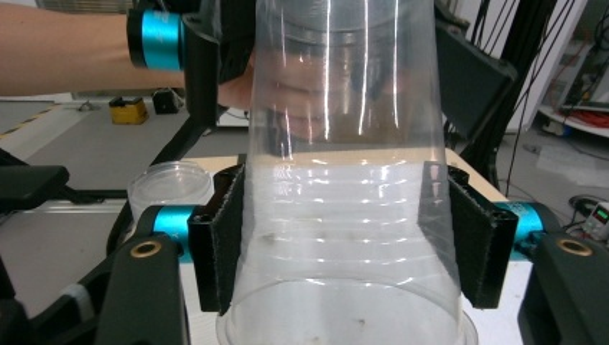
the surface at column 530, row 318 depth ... 0.065 m.
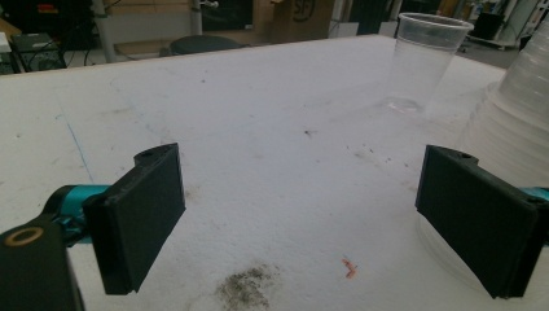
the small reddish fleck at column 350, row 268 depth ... 0.144 m.
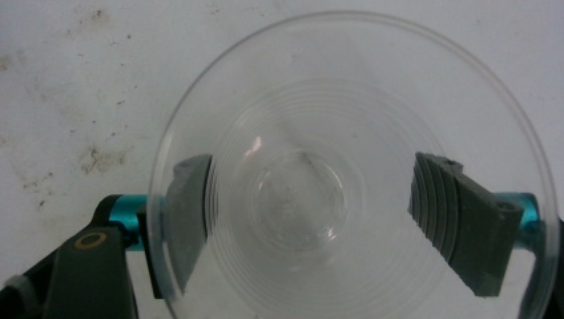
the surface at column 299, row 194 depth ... 0.139 m.
